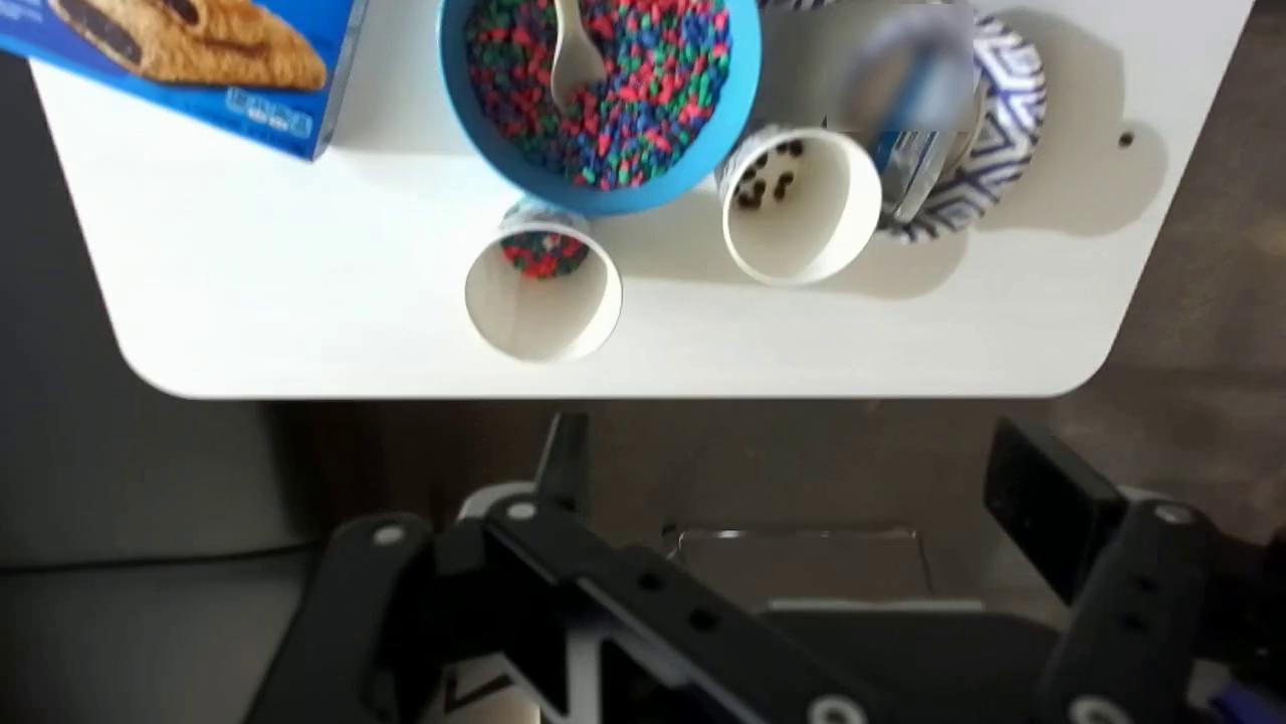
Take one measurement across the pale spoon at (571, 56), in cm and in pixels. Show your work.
True size ~ 2.9 cm
Opposite edges: (553, 56), (602, 56)
Size in pixels = 602 - 553 = 49 px
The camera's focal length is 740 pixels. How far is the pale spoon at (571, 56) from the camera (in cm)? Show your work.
Distance = focal length * true size / size in pixels = 740 * 2.9 / 49 = 43.8 cm
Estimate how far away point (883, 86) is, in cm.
48.1
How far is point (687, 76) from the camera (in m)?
0.431
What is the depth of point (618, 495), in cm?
162.6
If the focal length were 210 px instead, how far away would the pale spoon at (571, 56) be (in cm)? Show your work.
Distance = focal length * true size / size in pixels = 210 * 2.9 / 49 = 12.4 cm
